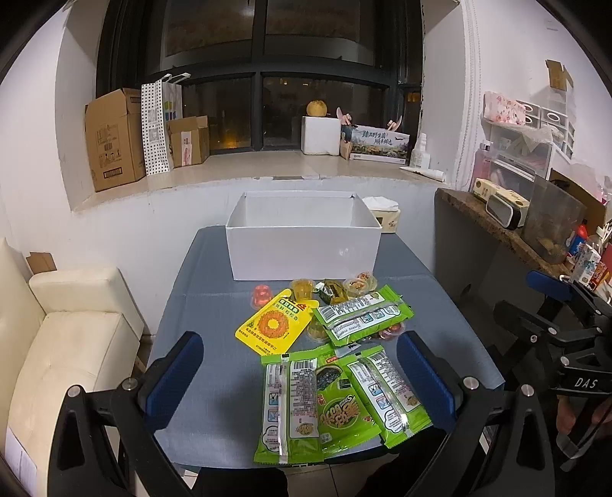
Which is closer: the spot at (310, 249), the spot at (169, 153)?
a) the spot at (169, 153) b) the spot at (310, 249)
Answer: b) the spot at (310, 249)
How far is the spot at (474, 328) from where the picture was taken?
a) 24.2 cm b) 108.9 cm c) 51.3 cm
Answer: b) 108.9 cm
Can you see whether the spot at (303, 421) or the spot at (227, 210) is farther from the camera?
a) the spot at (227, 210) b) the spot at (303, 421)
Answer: a) the spot at (227, 210)
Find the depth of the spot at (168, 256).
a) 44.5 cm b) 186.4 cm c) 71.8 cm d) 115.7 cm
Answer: c) 71.8 cm
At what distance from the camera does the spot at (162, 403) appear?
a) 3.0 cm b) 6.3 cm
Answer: b) 6.3 cm
